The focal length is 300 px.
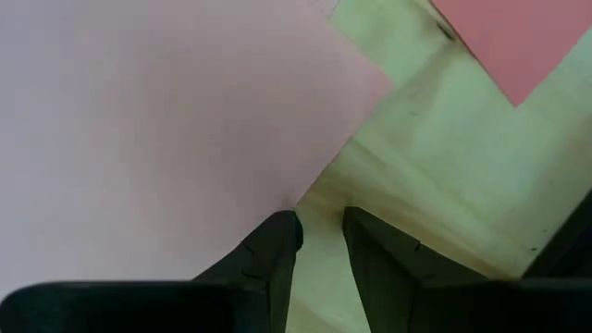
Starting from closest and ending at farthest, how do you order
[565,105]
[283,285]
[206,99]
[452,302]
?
[452,302] < [283,285] < [206,99] < [565,105]

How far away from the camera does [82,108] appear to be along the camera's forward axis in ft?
0.289

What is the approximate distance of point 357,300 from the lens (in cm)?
11.7

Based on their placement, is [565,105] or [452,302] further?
[565,105]

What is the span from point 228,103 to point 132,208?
48 mm

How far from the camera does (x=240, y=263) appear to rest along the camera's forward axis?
2.46 inches

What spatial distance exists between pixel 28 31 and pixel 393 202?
124 mm

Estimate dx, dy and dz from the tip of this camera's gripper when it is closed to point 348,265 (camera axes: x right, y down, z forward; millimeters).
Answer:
(10, 18, 3)

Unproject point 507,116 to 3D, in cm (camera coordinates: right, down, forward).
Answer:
(7.8, -1.9, 10.9)

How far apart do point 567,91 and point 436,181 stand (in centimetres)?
6.1

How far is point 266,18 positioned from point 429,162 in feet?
0.241

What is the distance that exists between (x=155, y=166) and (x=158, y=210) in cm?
1.5

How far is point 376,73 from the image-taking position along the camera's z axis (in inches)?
3.84

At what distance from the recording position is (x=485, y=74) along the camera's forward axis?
0.344ft

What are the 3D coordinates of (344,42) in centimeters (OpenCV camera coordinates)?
(1.6, -3.9, 9.3)

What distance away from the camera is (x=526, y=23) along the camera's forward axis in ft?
0.338

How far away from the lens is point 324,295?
11.1 centimetres

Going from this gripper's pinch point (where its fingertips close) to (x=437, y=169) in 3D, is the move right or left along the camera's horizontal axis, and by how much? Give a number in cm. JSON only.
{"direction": "right", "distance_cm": 4.2}

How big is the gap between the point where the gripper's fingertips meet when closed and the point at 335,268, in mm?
19

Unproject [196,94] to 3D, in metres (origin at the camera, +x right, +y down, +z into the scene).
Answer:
(-0.030, -0.022, 0.091)

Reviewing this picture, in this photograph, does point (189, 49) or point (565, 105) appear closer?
point (189, 49)

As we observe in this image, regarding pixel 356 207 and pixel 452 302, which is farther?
pixel 356 207

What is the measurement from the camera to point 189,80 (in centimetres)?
9.0

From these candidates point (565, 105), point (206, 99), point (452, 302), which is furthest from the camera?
point (565, 105)

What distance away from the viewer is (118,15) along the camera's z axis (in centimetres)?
8.4

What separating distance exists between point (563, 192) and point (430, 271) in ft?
0.338

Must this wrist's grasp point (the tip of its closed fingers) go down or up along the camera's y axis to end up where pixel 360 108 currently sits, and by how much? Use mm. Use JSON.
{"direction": "up", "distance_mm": 38}
